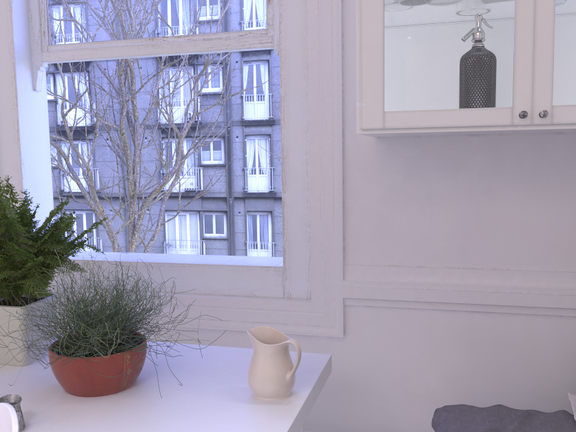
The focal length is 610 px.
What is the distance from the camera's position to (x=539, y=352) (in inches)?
73.3

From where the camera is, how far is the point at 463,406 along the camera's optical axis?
1708 millimetres

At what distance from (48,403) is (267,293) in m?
0.86

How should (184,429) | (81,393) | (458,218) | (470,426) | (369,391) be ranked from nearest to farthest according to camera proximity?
(184,429) < (81,393) < (470,426) < (458,218) < (369,391)

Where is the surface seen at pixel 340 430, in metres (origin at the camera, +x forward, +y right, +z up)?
(2.05, 0.17, -0.72)

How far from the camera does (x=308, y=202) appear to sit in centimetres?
203

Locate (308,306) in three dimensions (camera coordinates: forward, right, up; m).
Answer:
(2.03, 0.07, -0.30)

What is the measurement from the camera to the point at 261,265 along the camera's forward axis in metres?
2.10

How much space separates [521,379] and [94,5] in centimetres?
197

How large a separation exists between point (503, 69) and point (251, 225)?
4.26m

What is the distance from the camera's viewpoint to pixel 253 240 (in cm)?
560

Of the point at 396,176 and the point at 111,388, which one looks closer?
the point at 111,388

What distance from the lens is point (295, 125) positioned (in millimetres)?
2017

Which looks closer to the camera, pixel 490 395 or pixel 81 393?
pixel 81 393

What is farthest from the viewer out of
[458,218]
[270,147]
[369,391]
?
[270,147]

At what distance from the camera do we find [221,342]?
213 cm

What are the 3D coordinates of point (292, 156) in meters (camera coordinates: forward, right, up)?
(2.03, 0.01, 0.20)

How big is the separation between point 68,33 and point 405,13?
141cm

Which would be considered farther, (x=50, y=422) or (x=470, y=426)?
(x=470, y=426)

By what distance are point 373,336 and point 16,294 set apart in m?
1.09

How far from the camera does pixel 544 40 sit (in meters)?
1.41

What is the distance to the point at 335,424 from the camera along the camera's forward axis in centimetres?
205

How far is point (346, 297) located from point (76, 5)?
4.86 ft
